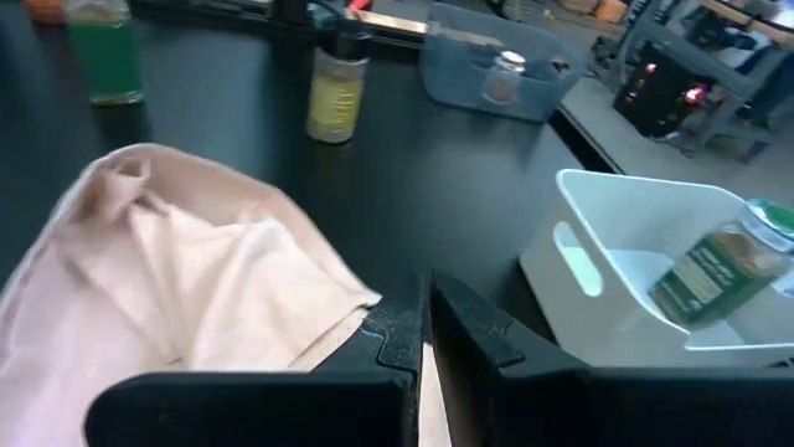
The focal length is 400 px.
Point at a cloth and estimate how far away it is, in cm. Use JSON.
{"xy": [180, 275], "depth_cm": 21.8}
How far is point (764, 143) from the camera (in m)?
2.919
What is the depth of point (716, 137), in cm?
302.3
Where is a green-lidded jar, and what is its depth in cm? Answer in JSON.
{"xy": [737, 260], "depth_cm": 27.9}
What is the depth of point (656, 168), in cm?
253.4
